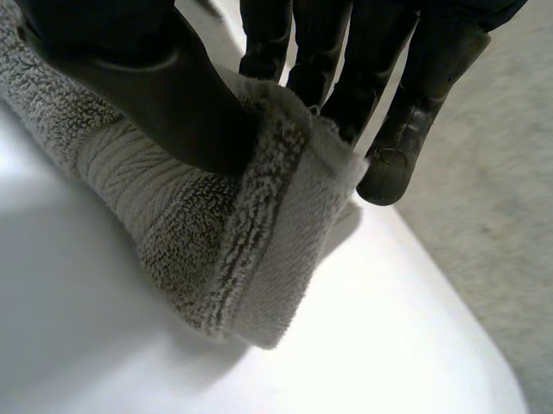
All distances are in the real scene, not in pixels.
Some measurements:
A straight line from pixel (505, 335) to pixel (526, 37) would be 51 cm long.
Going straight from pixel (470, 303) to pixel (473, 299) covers 1 cm.
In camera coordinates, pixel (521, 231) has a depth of 58 cm.
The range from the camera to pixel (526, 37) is 54 cm.
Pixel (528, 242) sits 58 cm from the camera.
